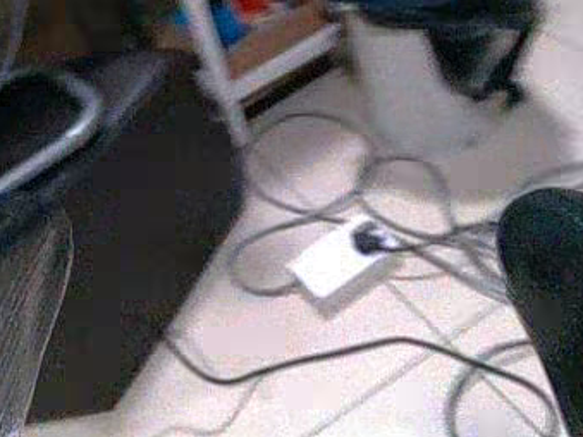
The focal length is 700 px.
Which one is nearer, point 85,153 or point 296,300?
point 85,153

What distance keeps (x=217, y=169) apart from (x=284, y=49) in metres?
0.266

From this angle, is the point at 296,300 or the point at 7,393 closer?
the point at 7,393

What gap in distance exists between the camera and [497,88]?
96.8 centimetres

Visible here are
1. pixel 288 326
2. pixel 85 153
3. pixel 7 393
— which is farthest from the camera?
pixel 288 326

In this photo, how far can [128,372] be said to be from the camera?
0.917 meters

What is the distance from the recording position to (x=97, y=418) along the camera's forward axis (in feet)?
3.010

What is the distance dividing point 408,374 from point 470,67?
0.400 m

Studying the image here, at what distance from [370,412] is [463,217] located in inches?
12.19

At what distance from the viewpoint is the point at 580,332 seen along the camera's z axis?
9.0 cm

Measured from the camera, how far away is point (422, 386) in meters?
0.857

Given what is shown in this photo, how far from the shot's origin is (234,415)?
88.3 cm

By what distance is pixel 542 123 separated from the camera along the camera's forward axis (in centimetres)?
108.6

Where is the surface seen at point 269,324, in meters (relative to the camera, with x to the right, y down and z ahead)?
(-0.031, 0.140, 0.957)

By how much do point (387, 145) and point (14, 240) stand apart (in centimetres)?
106.3

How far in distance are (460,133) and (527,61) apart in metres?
0.240

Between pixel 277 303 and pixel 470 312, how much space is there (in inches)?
9.81

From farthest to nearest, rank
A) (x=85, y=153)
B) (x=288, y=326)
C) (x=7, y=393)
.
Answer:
(x=288, y=326)
(x=85, y=153)
(x=7, y=393)

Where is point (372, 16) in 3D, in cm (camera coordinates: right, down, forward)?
(10.5, -26.4, 91.6)

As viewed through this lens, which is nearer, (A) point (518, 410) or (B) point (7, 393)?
(B) point (7, 393)

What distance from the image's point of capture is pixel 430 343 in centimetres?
88.9

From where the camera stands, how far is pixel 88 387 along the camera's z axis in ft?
2.862

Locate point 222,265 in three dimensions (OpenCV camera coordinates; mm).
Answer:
(-102, 69, 1041)
